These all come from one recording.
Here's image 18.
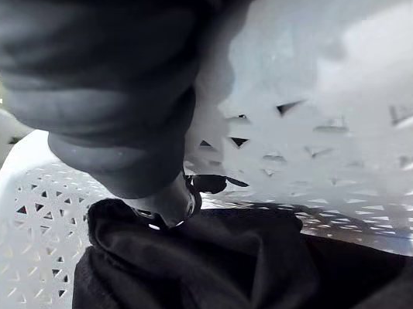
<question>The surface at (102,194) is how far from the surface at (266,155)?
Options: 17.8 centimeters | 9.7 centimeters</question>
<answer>17.8 centimeters</answer>
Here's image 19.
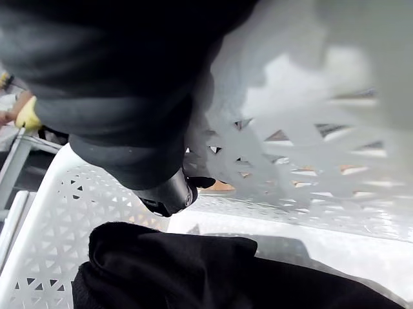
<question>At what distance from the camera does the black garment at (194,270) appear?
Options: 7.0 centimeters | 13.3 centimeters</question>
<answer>13.3 centimeters</answer>
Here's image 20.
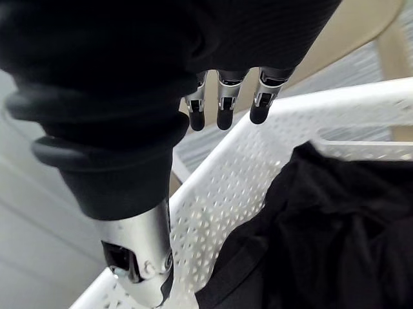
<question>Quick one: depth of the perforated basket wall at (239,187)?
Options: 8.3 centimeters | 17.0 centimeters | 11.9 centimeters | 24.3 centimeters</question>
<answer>24.3 centimeters</answer>
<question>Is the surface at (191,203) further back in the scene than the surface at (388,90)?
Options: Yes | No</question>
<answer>Yes</answer>
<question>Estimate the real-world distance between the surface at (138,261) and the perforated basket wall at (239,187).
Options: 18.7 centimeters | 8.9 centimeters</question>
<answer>18.7 centimeters</answer>
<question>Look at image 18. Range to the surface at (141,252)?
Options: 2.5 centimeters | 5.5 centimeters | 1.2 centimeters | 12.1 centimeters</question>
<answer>12.1 centimeters</answer>
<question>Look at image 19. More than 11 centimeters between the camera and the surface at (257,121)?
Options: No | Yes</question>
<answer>No</answer>
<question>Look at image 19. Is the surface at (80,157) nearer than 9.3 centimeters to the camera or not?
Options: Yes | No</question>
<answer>Yes</answer>
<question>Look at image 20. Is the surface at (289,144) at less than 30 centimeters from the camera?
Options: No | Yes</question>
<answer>Yes</answer>
